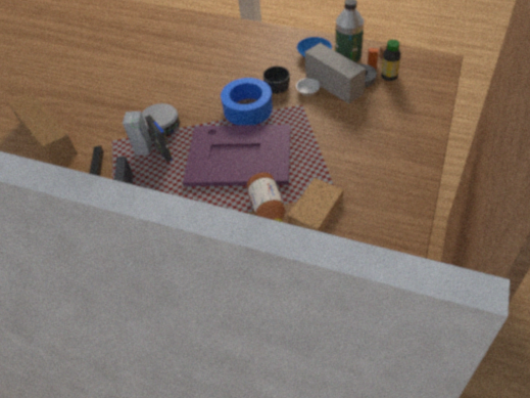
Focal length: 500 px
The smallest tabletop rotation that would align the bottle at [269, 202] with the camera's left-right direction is 75 deg.
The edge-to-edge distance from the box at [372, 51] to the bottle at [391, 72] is 20 millimetres.
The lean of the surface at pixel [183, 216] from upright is 90 deg.
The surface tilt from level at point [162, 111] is 0 deg.
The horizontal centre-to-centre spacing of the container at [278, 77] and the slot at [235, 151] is 245 millimetres.
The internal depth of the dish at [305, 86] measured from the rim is 14 millimetres.
